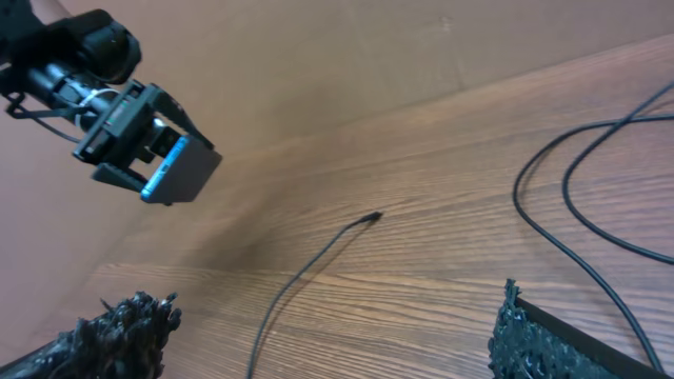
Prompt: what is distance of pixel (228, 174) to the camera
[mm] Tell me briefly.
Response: Pixel (228, 174) has a depth from the camera of 876mm.

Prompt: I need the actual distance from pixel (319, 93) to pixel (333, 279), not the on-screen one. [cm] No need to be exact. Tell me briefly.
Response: The vector from pixel (319, 93) to pixel (333, 279) has a length of 43cm.

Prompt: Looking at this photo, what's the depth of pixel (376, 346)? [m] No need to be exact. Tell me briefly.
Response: The range from the camera to pixel (376, 346) is 0.32m.

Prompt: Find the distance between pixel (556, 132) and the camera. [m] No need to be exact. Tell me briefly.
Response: Seen from the camera, pixel (556, 132) lies at a depth of 0.41m.

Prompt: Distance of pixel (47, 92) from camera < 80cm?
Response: yes

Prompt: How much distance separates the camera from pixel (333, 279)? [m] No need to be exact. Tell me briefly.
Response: Pixel (333, 279) lies at roughly 0.42m from the camera.

